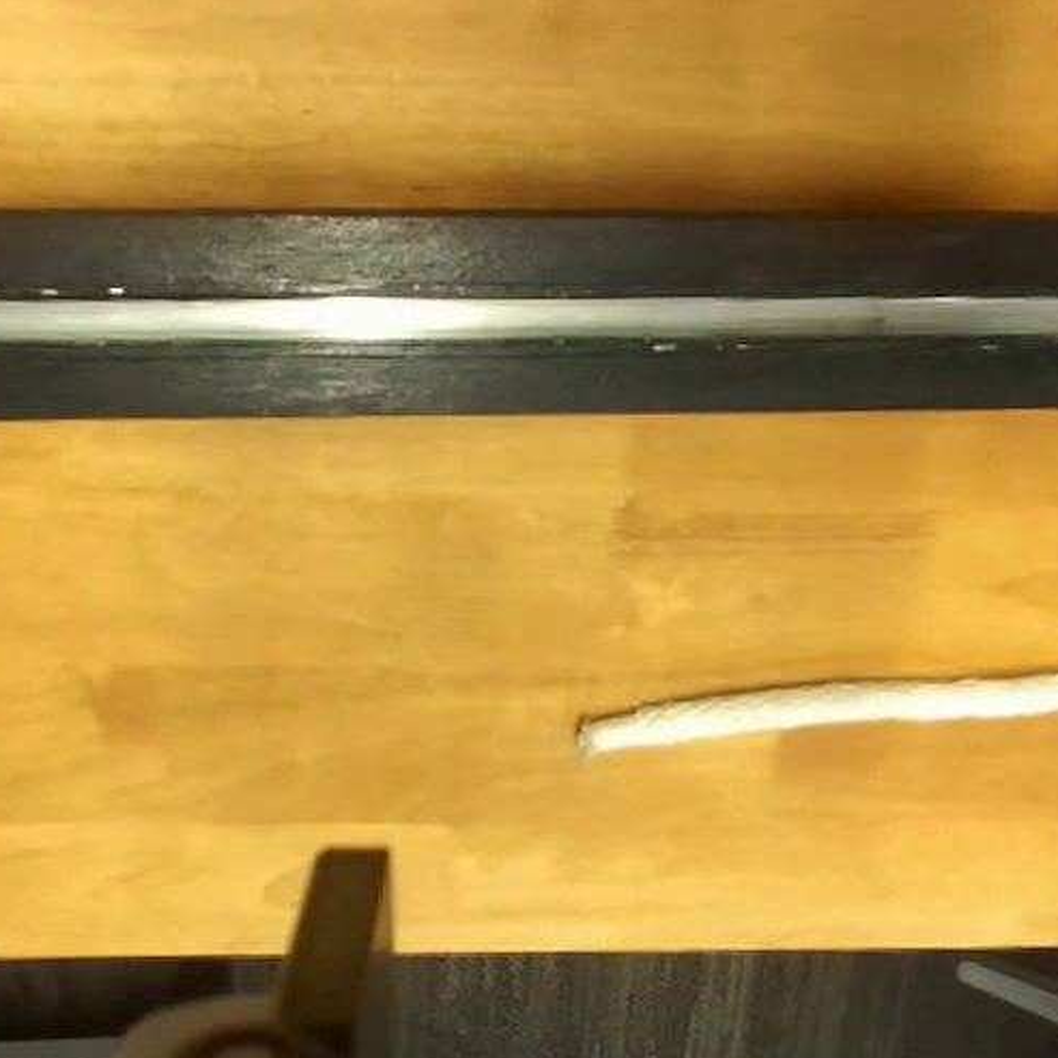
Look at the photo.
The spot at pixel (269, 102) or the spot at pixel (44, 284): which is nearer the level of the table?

The spot at pixel (269, 102).

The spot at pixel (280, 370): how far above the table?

Roughly 5.6 centimeters.

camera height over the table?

Roughly 58.9 centimeters.

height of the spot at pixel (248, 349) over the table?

Roughly 5.6 centimeters.

